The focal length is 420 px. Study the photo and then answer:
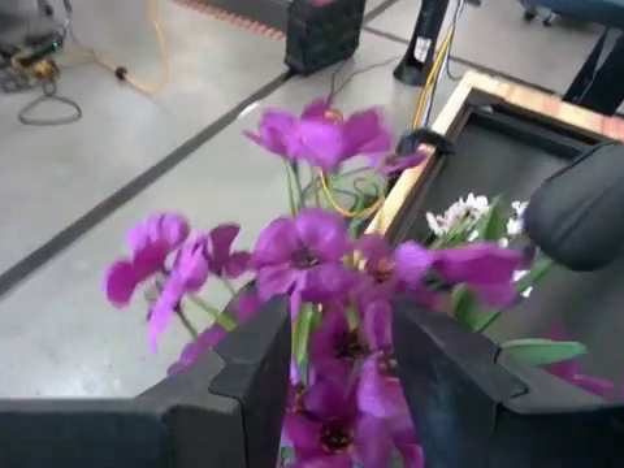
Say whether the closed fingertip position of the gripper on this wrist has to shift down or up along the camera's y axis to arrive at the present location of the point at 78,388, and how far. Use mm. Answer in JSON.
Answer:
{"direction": "down", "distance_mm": 412}

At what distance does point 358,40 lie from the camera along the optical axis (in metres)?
2.56

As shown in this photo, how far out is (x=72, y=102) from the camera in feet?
6.70

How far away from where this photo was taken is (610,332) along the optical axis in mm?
462

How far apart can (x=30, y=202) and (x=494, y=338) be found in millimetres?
1730

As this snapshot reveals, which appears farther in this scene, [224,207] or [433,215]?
[224,207]

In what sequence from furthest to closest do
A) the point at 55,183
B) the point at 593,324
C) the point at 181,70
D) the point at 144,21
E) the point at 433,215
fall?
the point at 144,21 > the point at 181,70 > the point at 55,183 > the point at 433,215 > the point at 593,324

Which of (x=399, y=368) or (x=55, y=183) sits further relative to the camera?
(x=55, y=183)

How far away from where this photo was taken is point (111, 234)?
1529 millimetres

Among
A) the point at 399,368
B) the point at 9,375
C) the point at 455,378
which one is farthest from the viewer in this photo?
the point at 9,375

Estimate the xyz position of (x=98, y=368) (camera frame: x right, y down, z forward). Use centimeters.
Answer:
(-62.1, 39.1, 120.1)

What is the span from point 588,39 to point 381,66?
173.4 centimetres

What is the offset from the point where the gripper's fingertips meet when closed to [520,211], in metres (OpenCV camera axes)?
(0.261, -0.049, 0.437)

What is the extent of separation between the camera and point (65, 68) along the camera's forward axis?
2235 mm

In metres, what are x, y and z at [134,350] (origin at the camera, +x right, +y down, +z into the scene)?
(-0.534, 0.350, 1.250)

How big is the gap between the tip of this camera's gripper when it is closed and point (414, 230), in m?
0.43

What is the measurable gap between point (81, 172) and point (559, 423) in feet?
6.45

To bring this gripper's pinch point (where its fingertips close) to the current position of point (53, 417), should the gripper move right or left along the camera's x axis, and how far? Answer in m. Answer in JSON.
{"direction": "left", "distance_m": 0.030}

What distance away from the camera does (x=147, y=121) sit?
6.571 ft

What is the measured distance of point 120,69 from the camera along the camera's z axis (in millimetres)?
2236

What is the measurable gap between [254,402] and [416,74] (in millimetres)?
2655

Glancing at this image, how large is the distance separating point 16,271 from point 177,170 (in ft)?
2.31

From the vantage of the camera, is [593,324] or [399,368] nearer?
[399,368]

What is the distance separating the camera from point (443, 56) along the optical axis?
119.0 cm

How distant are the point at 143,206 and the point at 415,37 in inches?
70.59

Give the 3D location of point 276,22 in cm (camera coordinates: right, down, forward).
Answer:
(-24.2, -142.6, 284.1)

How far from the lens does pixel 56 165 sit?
5.711ft
